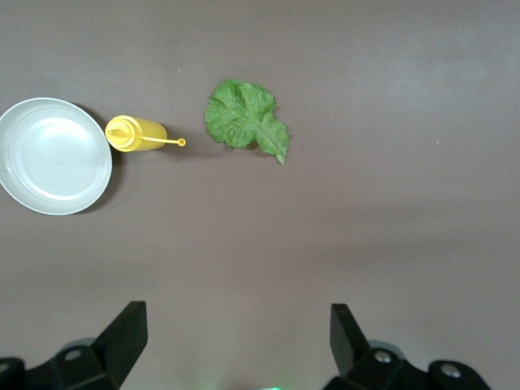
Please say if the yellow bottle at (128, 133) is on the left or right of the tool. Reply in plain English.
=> To line up with the yellow bottle at (128, 133), the gripper must shift left.
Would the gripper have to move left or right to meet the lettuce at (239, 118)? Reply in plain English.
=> To grasp the lettuce at (239, 118), the jaws have to slide left.
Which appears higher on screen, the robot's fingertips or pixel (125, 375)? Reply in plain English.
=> The robot's fingertips are higher in the image.
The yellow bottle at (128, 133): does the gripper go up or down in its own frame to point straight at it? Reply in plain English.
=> In gripper coordinates, pointing straight at the yellow bottle at (128, 133) requires the gripper to move up.
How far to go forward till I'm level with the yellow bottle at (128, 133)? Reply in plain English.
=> Only counting the approach direction, the yellow bottle at (128, 133) is forward of the fingertip plane by 25.7 centimetres.
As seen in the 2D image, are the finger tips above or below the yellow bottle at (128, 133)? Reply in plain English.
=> In the 2D image, the finger tips are below the yellow bottle at (128, 133).
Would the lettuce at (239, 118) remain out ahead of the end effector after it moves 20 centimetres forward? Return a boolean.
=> True
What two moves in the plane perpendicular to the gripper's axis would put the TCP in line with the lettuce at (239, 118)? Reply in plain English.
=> To line the gripper up with the lettuce at (239, 118) in its own frame, it should move 2.4 centimetres to the left and 14.9 centimetres up.
